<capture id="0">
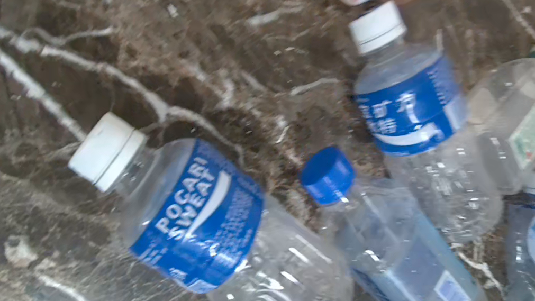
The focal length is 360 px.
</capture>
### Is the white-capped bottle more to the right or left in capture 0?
right

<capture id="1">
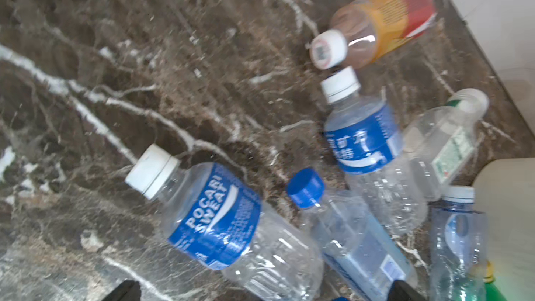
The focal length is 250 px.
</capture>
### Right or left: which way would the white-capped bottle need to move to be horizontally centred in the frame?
left

